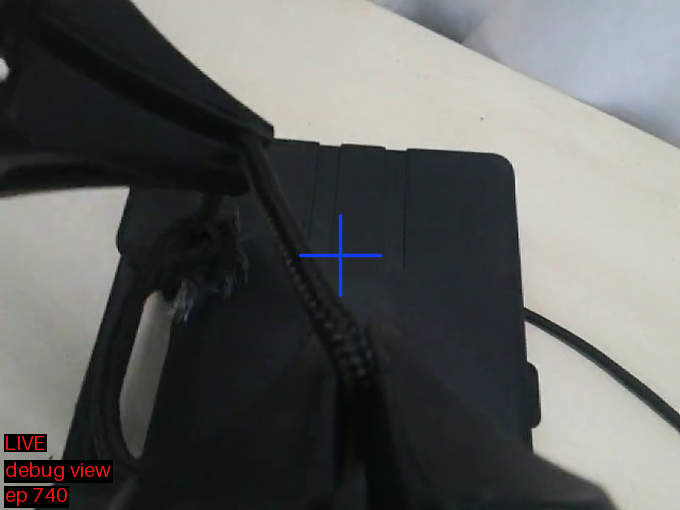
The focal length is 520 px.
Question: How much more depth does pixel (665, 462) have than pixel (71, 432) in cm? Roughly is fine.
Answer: 4 cm

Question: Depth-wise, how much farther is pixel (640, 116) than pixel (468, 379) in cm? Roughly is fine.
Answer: 15 cm

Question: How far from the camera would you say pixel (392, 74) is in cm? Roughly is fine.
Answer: 41 cm

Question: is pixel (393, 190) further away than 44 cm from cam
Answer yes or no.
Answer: No

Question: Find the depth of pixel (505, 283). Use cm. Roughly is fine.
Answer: 26 cm

